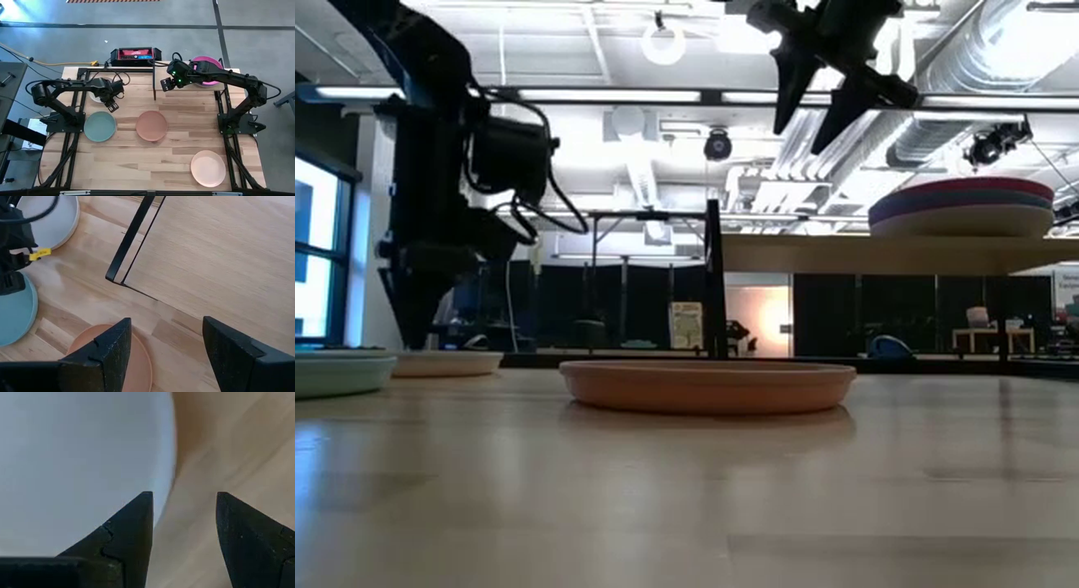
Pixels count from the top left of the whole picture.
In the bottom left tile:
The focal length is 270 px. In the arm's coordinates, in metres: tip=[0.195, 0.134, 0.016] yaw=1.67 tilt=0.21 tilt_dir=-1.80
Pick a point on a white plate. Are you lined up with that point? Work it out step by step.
White plate: pixel (18, 421)
Spot straight below the gripper: (194, 479)
Gap right in the image ≈ -0.093 m
Gap up in the image ≈ 0.027 m
Image right, in the arm's axes = (cos(yaw), sin(yaw)) = (cos(1.67), sin(1.67)) = (-0.099, 0.995)
Image up, in the arm's axes = (-sin(yaw), cos(yaw)) = (-0.995, -0.099)
Move = gap right × image right + gap up × image up = -0.093 × (-0.099, 0.995) + 0.027 × (-0.995, -0.099) = (-0.018, -0.095) m
Goal = tip + move = (0.195, 0.134) + (-0.018, -0.095) = (0.177, 0.039) m
Length of the move = √((-0.018)² + (-0.095)²) = 0.097 m
Lined up (within 0.02 m)? 0.097 ≥ 0.02, so no
